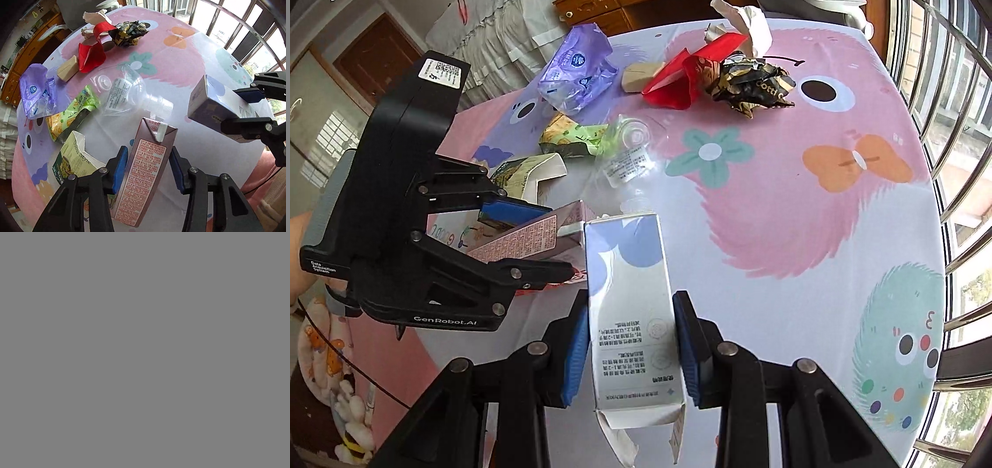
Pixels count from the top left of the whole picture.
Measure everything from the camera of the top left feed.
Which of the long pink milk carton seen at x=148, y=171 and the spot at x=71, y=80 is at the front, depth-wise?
The long pink milk carton seen at x=148, y=171
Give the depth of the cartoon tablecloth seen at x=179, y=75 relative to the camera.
16.8 centimeters
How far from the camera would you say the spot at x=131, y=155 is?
10.0 centimeters
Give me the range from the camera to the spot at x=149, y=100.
14.1 centimeters
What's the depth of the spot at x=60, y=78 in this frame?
16.3 centimeters
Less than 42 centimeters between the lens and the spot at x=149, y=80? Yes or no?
Yes
